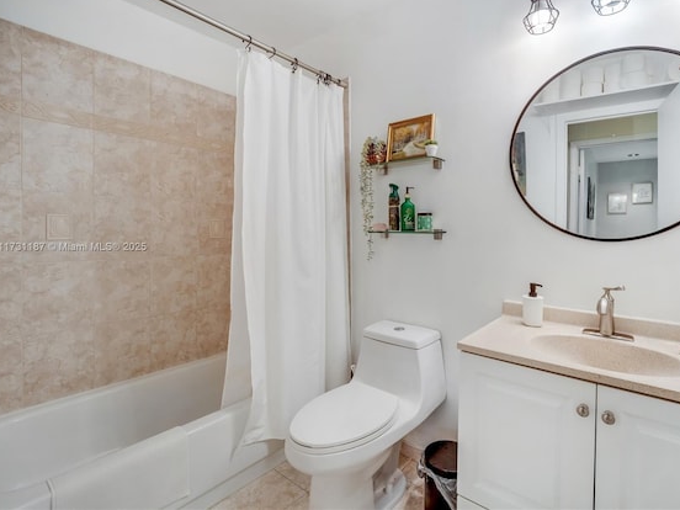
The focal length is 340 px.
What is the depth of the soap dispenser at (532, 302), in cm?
138.7
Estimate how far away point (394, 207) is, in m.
1.863
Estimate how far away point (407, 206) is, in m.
1.811
